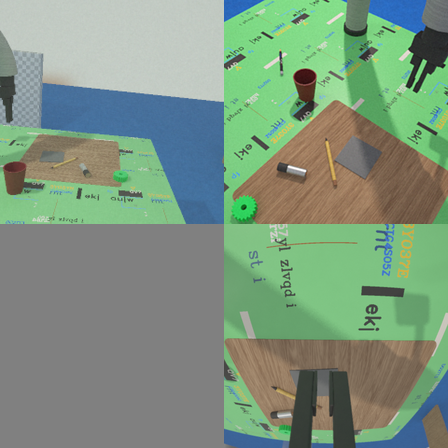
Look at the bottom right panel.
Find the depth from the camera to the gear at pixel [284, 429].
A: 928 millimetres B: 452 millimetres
B: 452 millimetres
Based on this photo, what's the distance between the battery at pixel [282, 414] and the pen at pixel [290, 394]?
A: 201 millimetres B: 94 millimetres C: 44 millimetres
B: 94 millimetres
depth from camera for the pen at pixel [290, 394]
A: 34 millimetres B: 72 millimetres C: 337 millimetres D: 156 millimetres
C: 337 millimetres
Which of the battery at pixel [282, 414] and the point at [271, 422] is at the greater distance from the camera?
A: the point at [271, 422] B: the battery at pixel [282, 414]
A: the point at [271, 422]
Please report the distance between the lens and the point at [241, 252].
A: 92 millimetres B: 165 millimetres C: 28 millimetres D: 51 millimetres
B: 165 millimetres
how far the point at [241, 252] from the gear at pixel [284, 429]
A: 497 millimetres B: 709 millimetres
A: 497 millimetres
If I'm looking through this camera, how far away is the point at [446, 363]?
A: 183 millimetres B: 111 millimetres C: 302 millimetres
C: 302 millimetres
